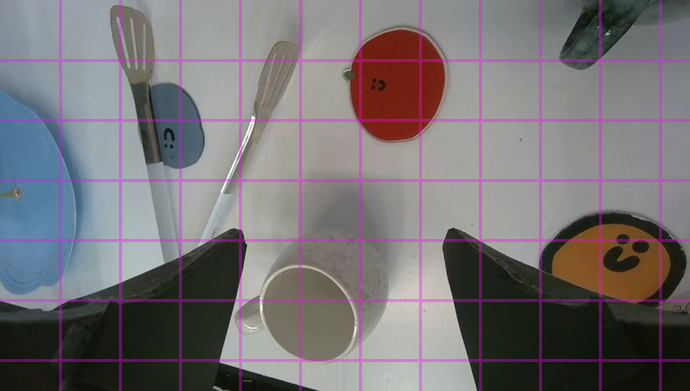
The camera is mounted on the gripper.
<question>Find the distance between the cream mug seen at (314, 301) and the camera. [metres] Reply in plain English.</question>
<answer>Somewhere near 0.313 m.</answer>
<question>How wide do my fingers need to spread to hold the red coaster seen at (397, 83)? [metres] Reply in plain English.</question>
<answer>About 0.079 m across.</answer>
